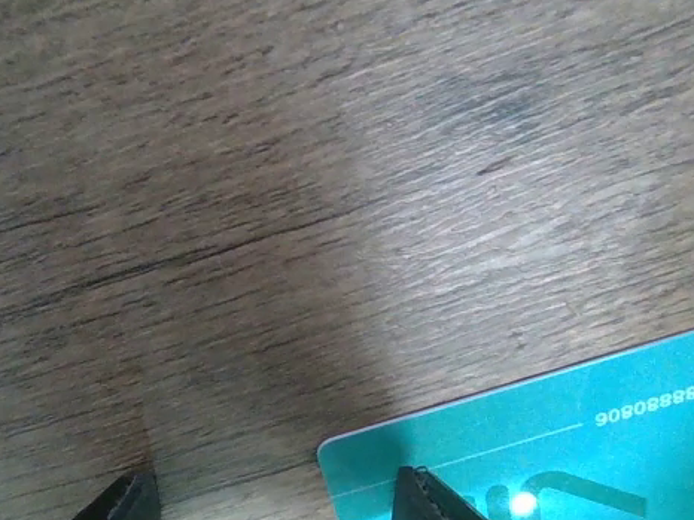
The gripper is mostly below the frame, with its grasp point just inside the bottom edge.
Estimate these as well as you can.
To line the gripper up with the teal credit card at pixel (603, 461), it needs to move 5.8 cm right.
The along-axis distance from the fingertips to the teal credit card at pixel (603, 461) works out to 0.9 cm.
